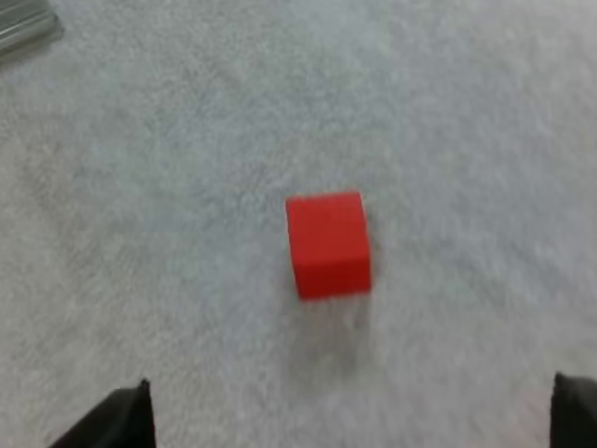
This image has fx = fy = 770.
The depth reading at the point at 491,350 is 0.381 m.
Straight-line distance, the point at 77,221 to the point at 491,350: 0.241 m.
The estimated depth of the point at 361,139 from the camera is 0.460 m.
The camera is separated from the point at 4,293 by 0.425 m.
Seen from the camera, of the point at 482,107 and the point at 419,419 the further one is the point at 482,107.
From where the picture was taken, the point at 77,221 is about 0.447 m away.
